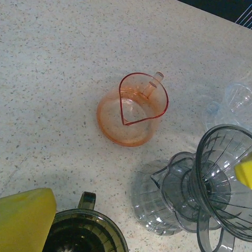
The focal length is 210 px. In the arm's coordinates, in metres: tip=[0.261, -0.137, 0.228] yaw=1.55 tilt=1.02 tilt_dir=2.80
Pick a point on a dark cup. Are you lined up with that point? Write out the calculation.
Dark cup: pixel (84, 231)
Going straight down, the gripper lands at: (94, 215)
Error right in the image ~ -0.003 m
Error up in the image ~ -0.015 m
Image right, in the arm's axes = (cos(yaw), sin(yaw)) = (cos(1.55), sin(1.55)) = (0.021, 1.000)
Image up, in the arm's axes = (-sin(yaw), cos(yaw)) = (-1.000, 0.021)
Move = error right * image right + error up * image up = -0.003 * (0.021, 1.000) + (-0.015) * (-1.000, 0.021) = (0.015, -0.003) m
Target = tip + move = (0.261, -0.137) + (0.015, -0.003) = (0.276, -0.140) m
Distance to move = sqrt(0.015**2 + (-0.003)**2) = 0.015 m
Lined up (within 0.02 m)? 0.015 < 0.02, so yes
